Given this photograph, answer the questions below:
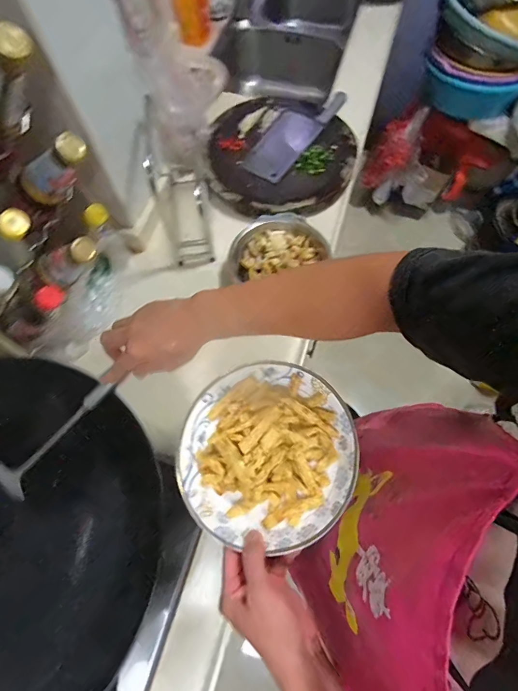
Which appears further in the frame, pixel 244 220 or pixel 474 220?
pixel 474 220

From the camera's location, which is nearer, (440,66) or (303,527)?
(303,527)

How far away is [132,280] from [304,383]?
0.51 m

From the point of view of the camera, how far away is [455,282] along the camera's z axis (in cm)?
30.5

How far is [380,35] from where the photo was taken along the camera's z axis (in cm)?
133.9

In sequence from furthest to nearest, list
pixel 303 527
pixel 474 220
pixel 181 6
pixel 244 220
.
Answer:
pixel 474 220
pixel 181 6
pixel 244 220
pixel 303 527

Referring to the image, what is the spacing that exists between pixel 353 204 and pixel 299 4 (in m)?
0.81

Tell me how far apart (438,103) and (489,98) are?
0.17 metres

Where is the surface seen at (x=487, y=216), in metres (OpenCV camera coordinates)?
(1.080, -0.609, 1.758)

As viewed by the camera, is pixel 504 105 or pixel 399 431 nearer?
pixel 399 431

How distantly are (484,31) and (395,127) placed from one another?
39.7 centimetres

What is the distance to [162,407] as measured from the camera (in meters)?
0.67

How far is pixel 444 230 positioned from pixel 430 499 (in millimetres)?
1882

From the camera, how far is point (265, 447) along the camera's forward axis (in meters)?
0.43

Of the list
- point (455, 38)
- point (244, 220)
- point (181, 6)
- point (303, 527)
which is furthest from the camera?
point (455, 38)

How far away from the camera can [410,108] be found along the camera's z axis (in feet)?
4.82

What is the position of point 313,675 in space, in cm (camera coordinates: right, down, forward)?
(5.0, 30.3, 34.1)

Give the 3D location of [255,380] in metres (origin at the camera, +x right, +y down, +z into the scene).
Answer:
(-0.005, 0.045, 0.486)

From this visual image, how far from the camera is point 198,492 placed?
17.61 inches

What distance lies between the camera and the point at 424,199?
1776mm

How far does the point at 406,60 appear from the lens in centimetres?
137.3

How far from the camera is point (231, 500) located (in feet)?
1.46

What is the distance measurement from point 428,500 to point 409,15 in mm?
1628
